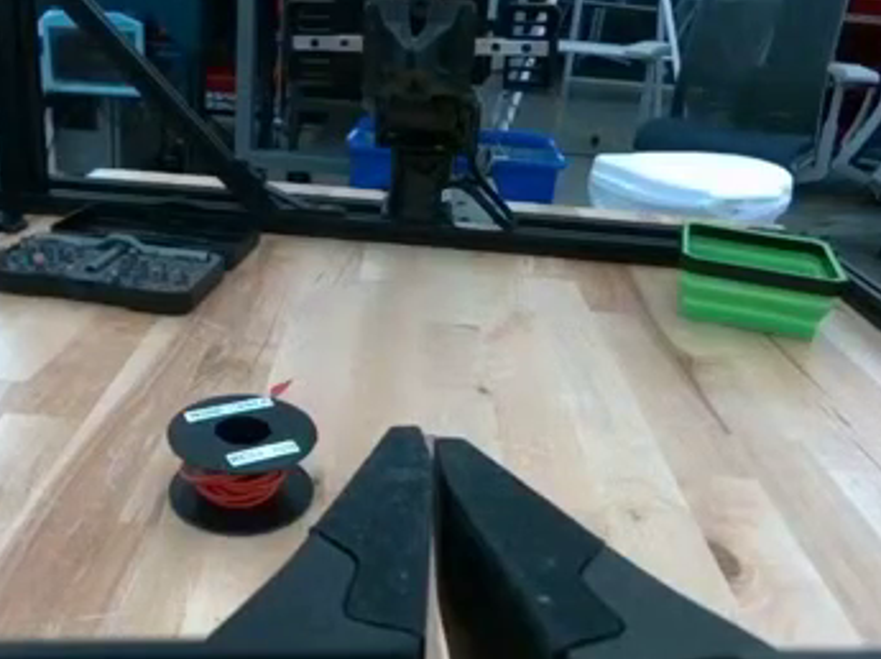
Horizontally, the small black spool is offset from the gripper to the left.
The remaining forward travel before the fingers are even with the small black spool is 25 centimeters.
